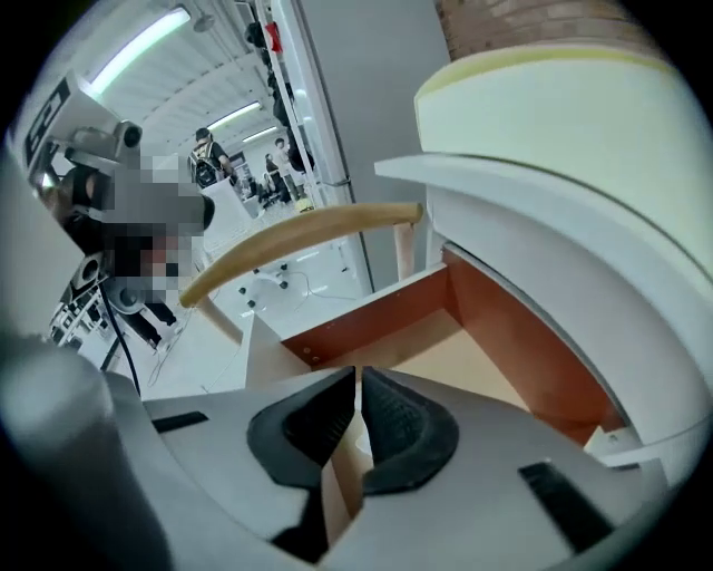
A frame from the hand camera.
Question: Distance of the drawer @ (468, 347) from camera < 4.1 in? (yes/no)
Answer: No

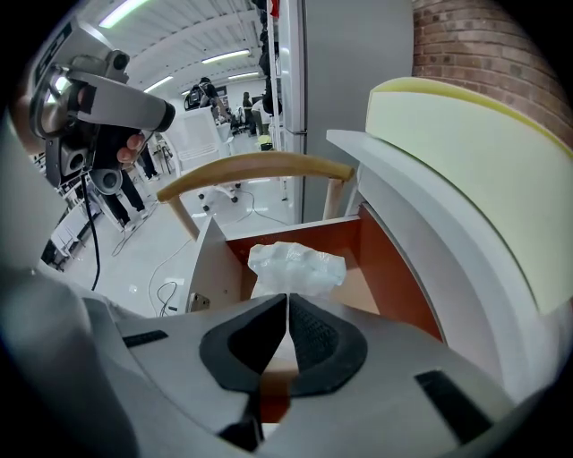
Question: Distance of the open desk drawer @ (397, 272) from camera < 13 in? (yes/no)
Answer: Yes

